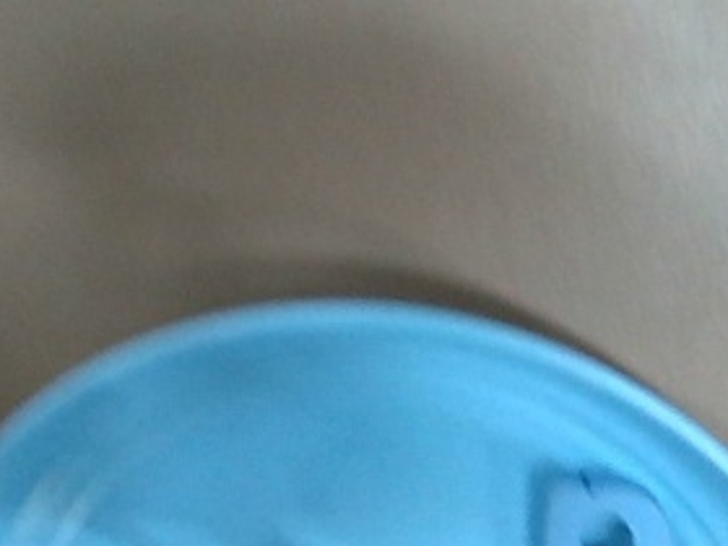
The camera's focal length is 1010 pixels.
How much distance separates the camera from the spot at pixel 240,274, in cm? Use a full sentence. In this image, the depth of the spot at pixel 240,274 is roughly 20.1 cm.
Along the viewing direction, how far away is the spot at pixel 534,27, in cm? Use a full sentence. The spot at pixel 534,27 lies at roughly 18.6 cm from the camera.
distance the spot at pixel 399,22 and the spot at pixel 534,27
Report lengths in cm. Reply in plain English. Straight-line distance, the spot at pixel 399,22 to the spot at pixel 534,27: 2.5 cm.
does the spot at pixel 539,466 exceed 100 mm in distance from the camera Yes.
